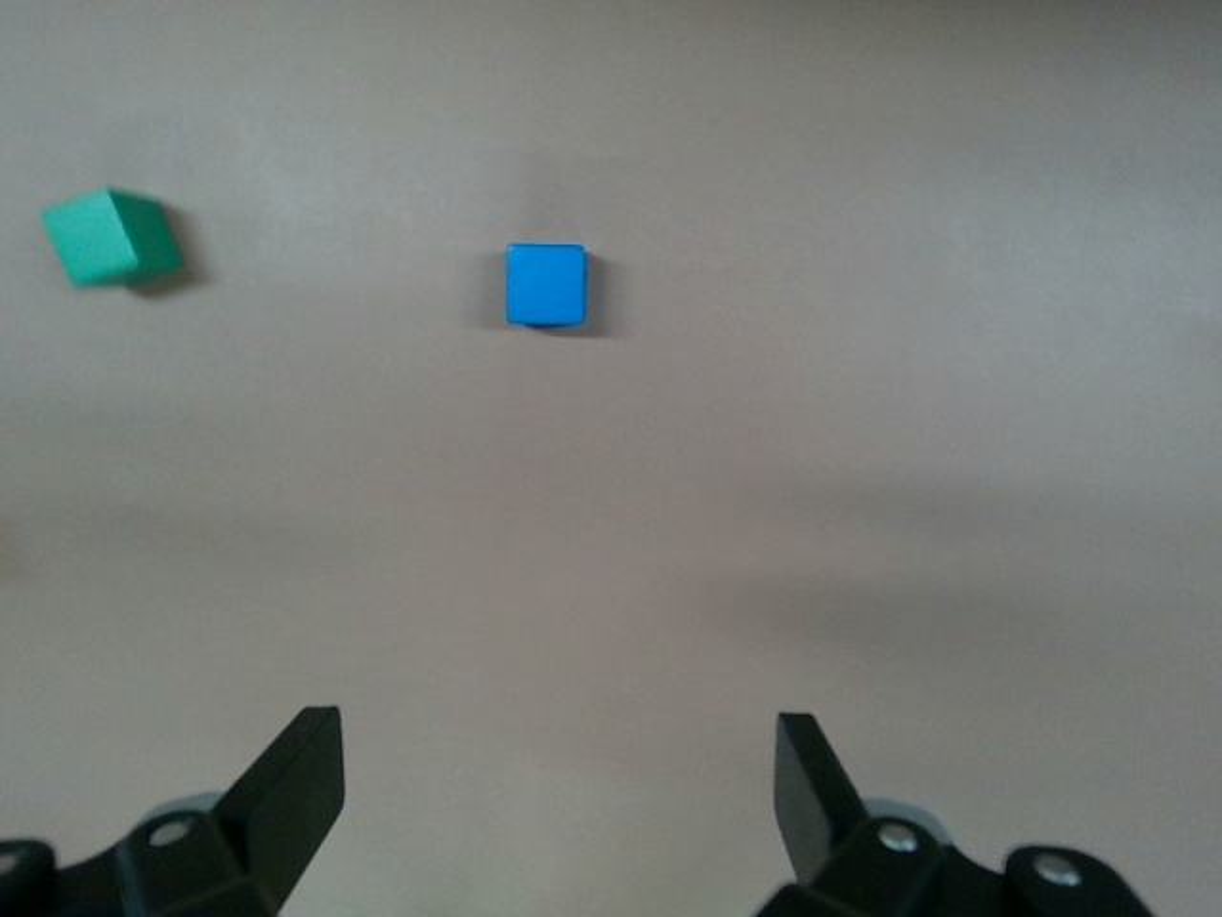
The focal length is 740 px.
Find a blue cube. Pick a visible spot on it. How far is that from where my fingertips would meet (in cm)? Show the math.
Where the fingertips would meet: pixel (567, 730), depth ≈ 16.4 cm
Blue cube: pixel (547, 285), depth ≈ 46.6 cm
Ahead = object depth − fingertip depth = 46.6 − 16.4 = 30.2 cm
Right of the fingertips ≈ -3.3 cm
Down from the fingertips ≈ -17.1 cm
Distance = √(ahead² + right² + down²) = √(30.2² + (-3.3)² + (-17.1)²) = 34.9 cm
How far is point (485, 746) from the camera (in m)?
0.59
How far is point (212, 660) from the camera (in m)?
0.58
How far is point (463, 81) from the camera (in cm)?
48.8
